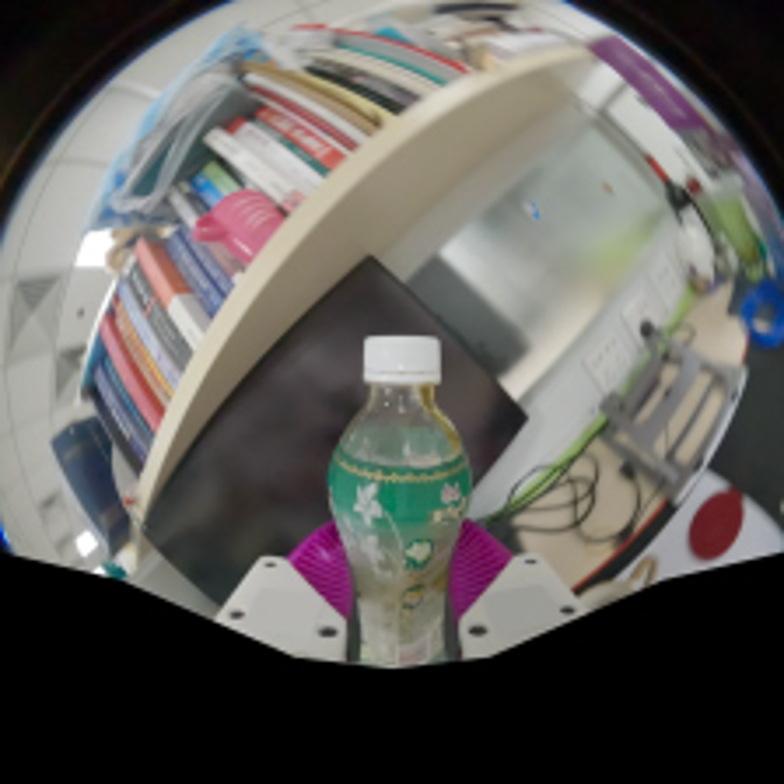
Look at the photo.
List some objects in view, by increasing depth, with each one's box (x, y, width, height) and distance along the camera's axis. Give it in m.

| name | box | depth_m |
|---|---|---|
| book | [203, 130, 101, 84] | 0.225 |
| book | [136, 238, 74, 112] | 0.290 |
| book | [178, 228, 56, 70] | 0.312 |
| book | [164, 228, 60, 90] | 0.313 |
| black monitor | [144, 259, 381, 347] | 0.351 |
| white power outlet | [584, 332, 50, 64] | 0.416 |

